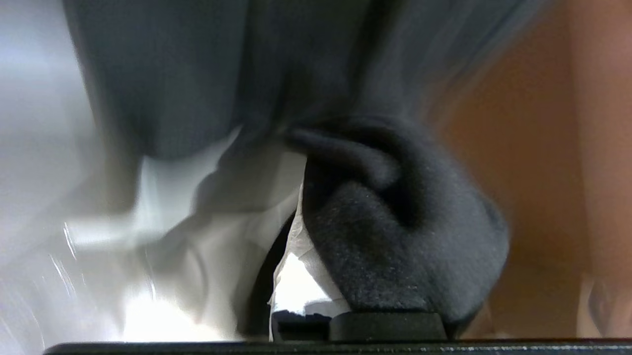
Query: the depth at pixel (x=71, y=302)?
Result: Approximately 263 millimeters
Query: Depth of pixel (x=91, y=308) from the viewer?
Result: Approximately 268 millimeters
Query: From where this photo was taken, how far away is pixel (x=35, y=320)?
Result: Approximately 255 millimeters
